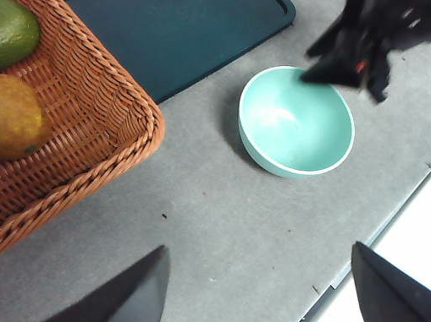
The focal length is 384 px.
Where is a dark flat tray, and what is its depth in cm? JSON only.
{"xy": [179, 19], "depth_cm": 44.5}
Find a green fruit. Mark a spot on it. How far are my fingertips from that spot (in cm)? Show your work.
Where the fingertips would meet: pixel (265, 255), depth ≈ 12.3 cm
Green fruit: pixel (7, 31), depth ≈ 32.0 cm
Forward = object depth - fingertip depth = 32.0 - 12.3 = 19.7 cm
Right of the fingertips ≈ -21.2 cm
Down from the fingertips ≈ -13.9 cm
Distance = √(forward² + right² + down²) = √(19.7² + (-21.2)² + (-13.9)²) = 32.1 cm
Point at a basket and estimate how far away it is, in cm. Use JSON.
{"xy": [86, 119], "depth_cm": 36.0}
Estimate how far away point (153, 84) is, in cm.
40.0
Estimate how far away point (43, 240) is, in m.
0.318
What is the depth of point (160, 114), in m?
0.327
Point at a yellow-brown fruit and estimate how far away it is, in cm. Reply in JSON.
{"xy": [9, 116], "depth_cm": 29.4}
